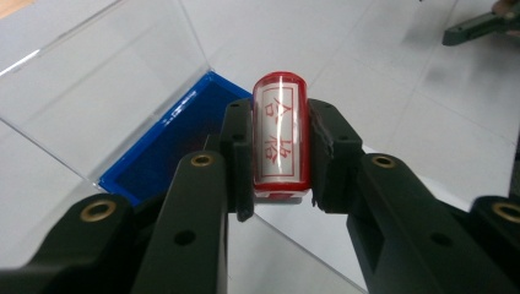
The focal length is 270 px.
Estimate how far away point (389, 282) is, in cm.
6.1
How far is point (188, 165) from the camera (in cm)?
7.7
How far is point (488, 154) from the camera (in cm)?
25.1
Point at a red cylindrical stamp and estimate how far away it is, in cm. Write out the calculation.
Location: (280, 109)
Endpoints: (279, 72), (282, 198)
Size in the image = √((282 - 279)² + (198 - 72)²) = 126 px
True size ≈ 4.8 cm
Distance from the camera = focal length × true size / size in the image = 270 × 4.8 / 126 = 10.3 cm
